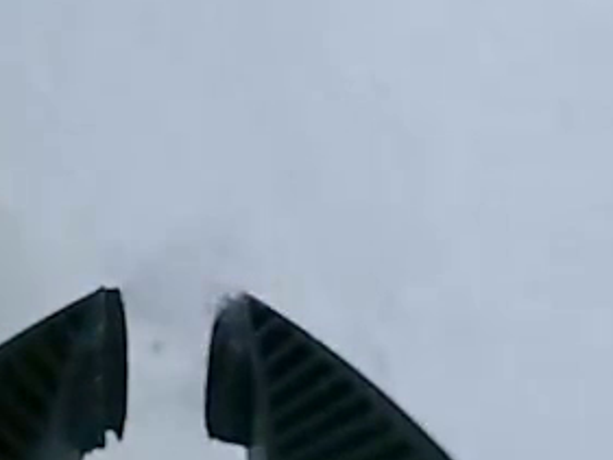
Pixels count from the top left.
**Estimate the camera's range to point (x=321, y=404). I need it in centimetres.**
I'd estimate 11.3 cm.

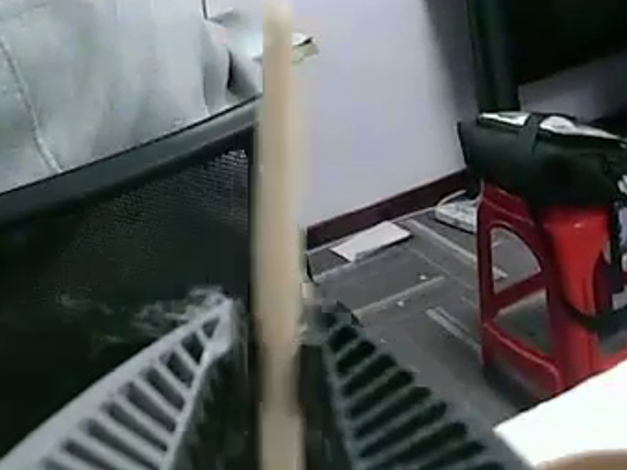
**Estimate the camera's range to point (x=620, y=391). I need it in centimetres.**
I'd estimate 50.8 cm.

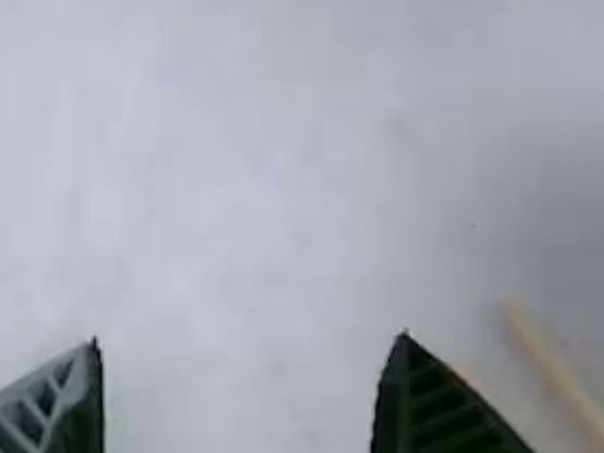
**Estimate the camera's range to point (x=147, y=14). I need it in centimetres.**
I'd estimate 27.3 cm.

